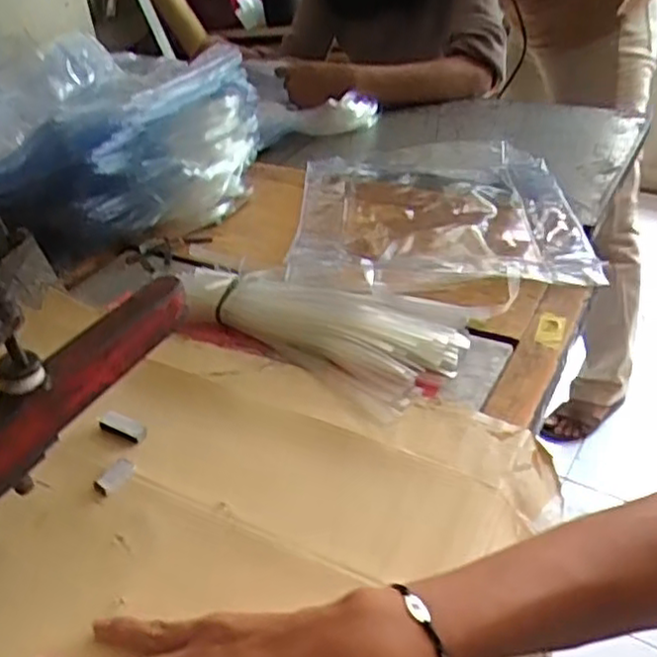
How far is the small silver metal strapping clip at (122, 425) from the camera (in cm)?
48.4
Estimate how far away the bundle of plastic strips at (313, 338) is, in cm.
56.5
